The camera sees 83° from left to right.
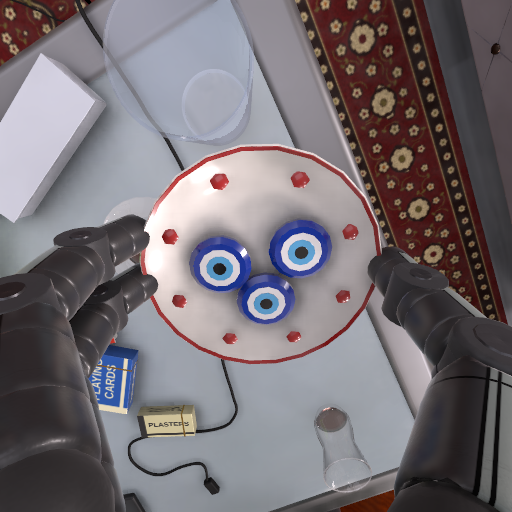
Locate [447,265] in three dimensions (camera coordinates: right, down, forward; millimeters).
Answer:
(595, 30, 892)

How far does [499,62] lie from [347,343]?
0.652 m

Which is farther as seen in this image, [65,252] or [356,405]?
[356,405]

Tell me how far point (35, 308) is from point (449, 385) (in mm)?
93

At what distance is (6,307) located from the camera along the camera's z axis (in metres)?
0.062

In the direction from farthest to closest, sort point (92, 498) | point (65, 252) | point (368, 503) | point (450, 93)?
point (368, 503)
point (450, 93)
point (65, 252)
point (92, 498)

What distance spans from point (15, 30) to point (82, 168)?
0.712 meters

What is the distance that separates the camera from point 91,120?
0.278 metres

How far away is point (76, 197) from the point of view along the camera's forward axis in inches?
12.22

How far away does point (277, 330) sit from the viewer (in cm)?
14.4

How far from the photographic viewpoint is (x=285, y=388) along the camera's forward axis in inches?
15.60

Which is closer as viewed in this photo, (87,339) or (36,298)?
(36,298)

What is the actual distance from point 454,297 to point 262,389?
1.163ft

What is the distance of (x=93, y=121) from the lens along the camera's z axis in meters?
0.282

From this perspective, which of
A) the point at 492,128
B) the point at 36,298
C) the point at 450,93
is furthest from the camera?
the point at 450,93

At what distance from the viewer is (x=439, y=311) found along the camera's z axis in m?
0.087

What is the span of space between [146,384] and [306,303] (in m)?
0.341

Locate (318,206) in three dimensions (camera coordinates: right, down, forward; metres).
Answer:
(0.026, -0.021, 0.120)

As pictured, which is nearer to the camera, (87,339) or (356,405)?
(87,339)

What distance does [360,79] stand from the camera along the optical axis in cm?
72.7

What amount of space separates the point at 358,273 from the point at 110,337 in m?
0.103

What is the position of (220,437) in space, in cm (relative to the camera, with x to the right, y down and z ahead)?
(-5.2, 26.8, 42.5)

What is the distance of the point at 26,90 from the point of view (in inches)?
9.86
